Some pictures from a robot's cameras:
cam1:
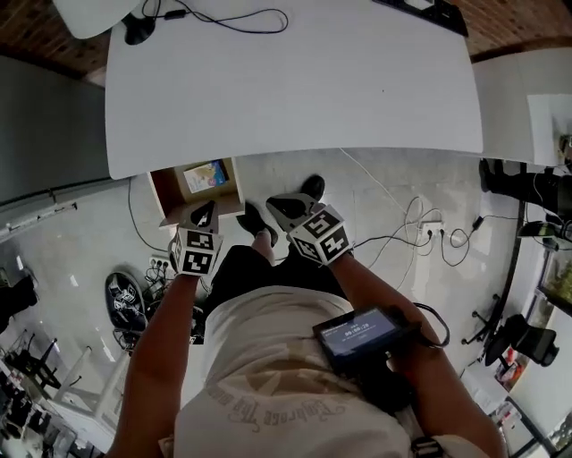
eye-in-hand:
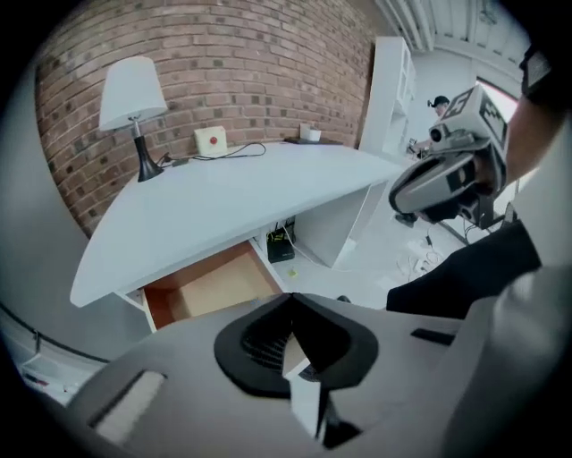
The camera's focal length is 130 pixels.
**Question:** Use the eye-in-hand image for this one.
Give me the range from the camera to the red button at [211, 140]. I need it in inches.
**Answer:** about 17.3 inches

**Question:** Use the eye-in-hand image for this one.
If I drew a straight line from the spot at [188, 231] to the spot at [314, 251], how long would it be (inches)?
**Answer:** about 38.6 inches

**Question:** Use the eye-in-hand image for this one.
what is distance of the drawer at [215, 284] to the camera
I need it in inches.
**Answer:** about 12.9 inches

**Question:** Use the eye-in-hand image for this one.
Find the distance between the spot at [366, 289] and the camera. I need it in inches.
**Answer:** about 32.8 inches

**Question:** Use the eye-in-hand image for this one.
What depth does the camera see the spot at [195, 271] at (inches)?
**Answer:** about 11.7 inches

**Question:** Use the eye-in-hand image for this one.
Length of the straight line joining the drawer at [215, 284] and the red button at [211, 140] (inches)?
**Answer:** about 20.5 inches

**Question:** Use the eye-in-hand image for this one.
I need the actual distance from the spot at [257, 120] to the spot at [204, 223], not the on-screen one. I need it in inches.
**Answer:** about 27.6 inches

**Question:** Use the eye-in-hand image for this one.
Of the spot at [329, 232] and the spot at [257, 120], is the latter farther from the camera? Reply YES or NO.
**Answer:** NO

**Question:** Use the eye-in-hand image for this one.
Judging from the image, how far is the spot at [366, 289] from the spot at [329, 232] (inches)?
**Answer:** about 19.4 inches

